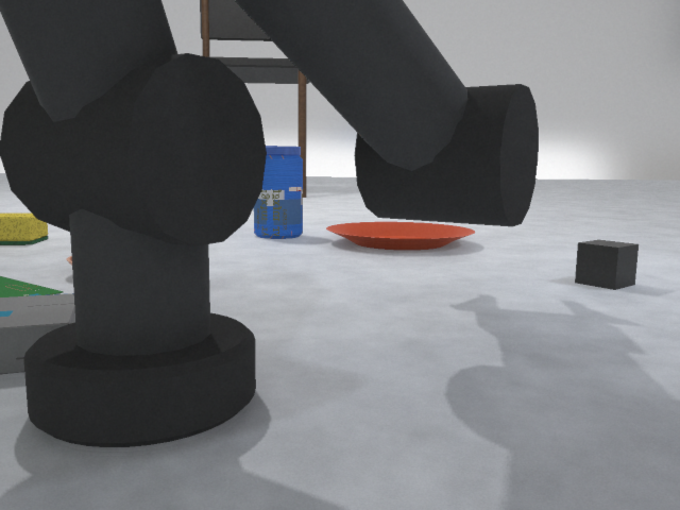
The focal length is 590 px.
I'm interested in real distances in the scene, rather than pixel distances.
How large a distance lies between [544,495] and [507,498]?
0.015 m

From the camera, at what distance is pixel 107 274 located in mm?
261

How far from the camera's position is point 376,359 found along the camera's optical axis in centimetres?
37.1

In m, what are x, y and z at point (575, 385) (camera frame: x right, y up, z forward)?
(0.133, -0.074, 0.332)

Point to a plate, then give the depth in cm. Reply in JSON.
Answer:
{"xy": [400, 232], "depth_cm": 97.8}

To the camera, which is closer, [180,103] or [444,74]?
[180,103]

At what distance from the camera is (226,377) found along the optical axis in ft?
0.890

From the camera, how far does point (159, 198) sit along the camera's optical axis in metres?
0.241

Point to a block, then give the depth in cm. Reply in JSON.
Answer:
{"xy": [607, 264], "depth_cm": 58.9}

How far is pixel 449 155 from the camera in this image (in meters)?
0.329

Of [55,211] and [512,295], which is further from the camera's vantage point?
[512,295]

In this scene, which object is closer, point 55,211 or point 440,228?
point 55,211

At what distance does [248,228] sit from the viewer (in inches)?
42.30

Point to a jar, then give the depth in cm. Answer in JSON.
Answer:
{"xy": [281, 194], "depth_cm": 92.4}

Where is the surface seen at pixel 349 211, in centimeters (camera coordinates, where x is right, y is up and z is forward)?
(2.3, 10.8, 146.6)

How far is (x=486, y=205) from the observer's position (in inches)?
13.14

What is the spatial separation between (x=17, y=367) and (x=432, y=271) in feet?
1.471

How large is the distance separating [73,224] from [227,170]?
7.5 centimetres

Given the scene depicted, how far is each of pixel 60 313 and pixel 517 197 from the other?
0.291 m

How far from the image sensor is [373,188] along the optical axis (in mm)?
364
